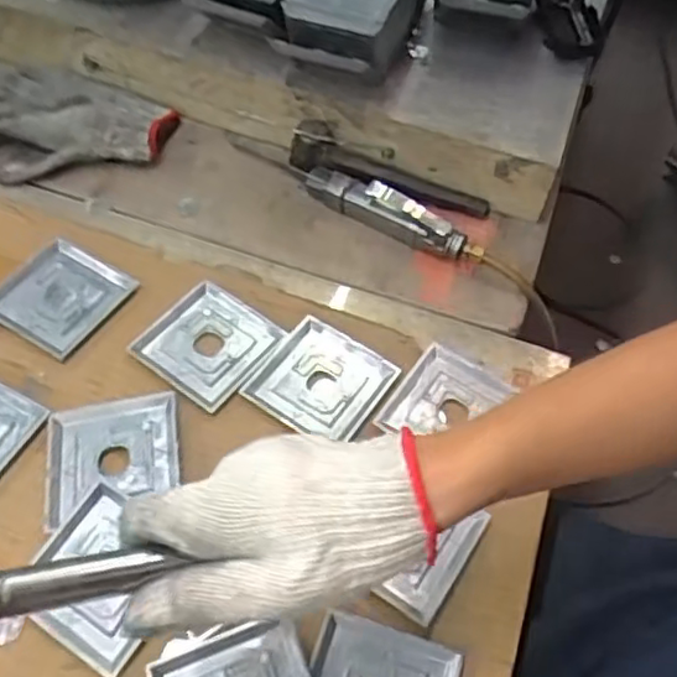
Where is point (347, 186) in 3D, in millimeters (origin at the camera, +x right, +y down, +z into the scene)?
(8, -137, 678)

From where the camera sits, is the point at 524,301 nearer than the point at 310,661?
No

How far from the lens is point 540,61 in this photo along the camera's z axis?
715 mm

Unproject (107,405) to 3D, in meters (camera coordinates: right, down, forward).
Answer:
(-0.166, 0.047, 0.557)

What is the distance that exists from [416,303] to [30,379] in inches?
12.00

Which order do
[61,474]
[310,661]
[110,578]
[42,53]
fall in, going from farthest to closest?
[42,53]
[61,474]
[310,661]
[110,578]

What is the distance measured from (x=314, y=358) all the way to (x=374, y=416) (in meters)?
0.067

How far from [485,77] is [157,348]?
38.7 cm

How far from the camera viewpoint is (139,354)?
587 mm

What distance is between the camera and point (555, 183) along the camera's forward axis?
2.123ft

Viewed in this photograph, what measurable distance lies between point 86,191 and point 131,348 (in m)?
0.192

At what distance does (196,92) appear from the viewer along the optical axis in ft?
2.392

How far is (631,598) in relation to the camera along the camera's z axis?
523 millimetres

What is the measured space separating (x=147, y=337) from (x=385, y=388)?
187 mm

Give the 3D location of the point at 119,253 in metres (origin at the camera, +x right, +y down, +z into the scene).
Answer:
(-0.187, -0.074, 0.656)

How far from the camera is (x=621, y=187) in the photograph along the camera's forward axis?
1653mm

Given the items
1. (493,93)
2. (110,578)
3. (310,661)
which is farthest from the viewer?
(493,93)

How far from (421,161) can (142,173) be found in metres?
0.257

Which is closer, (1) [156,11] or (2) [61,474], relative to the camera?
(2) [61,474]

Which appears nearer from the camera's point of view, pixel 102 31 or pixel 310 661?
pixel 310 661

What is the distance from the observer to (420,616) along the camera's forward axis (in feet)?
1.616

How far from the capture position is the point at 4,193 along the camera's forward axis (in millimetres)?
690

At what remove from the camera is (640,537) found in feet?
1.903
